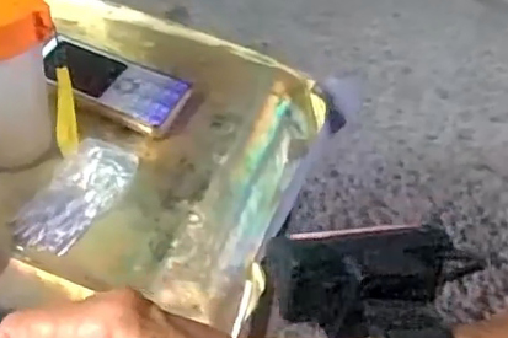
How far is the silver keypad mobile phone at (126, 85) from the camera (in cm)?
55.4
